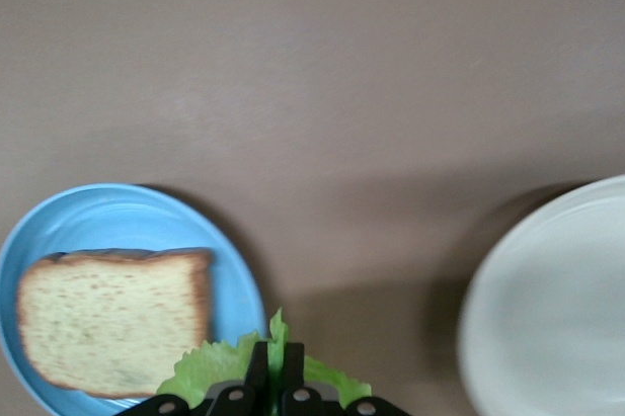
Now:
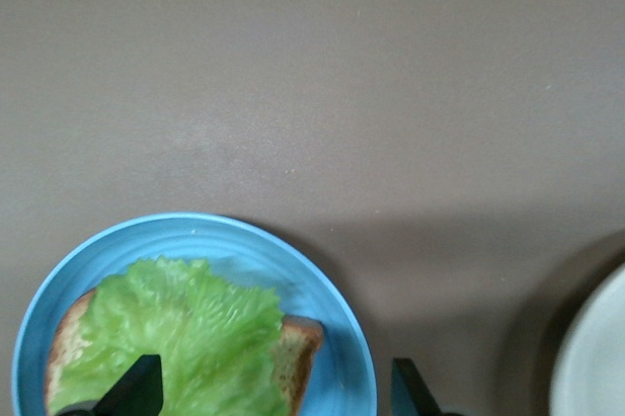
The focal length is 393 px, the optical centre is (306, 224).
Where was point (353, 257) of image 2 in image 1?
[303, 213]
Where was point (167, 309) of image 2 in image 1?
moved
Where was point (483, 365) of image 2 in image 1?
[408, 305]
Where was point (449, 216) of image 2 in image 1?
[383, 180]
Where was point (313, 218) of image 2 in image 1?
[271, 179]
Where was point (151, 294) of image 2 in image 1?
moved
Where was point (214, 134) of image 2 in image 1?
[189, 106]
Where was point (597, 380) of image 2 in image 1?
[496, 318]
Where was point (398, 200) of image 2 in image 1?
[341, 166]
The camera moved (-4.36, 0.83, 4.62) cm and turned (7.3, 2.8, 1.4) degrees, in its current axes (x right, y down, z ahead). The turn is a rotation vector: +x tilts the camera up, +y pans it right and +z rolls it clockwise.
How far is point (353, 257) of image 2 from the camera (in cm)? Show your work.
In image 1: (303, 213)
Lens distortion: small
Corrected for the turn = (303, 213) rotated by (-7.3, -2.8, -1.4) degrees = (284, 264)
Disparity in x = 284 − 353 = -69 px
Pixels from centre = 284 − 306 = -22 px
Depth = (focal length × move right − pixels from centre × move ahead) / disparity = (393 × (-4.36) − (-22) × 4.62) / (-69) = (-1713.48 − (-101.64)) / (-69) = -1611.84 / (-69) = 23.4 cm
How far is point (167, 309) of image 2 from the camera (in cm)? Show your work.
In image 1: it moved, so can't triangulate
Depth by eye ≈ 21.6 cm
